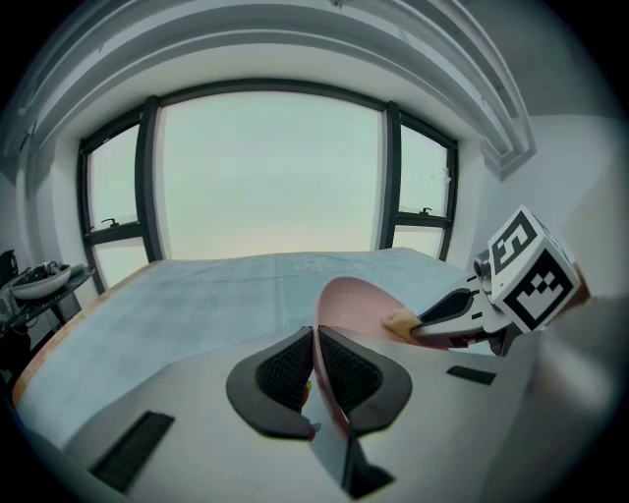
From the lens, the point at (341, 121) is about 80.4 centimeters away.
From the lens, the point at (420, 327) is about 15.8 centimeters away.
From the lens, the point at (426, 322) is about 16.0 centimeters away.
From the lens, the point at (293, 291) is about 37.9 centimeters away.
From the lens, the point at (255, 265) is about 52.6 centimeters away.
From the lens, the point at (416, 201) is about 111.5 centimeters away.
